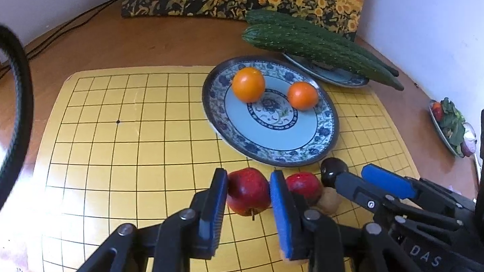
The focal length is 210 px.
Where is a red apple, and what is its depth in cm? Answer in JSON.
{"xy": [249, 192], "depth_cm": 11.8}
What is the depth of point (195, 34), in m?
0.29
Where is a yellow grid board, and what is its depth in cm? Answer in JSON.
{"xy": [138, 145], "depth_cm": 16.1}
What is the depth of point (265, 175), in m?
0.17
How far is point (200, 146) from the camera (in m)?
0.18
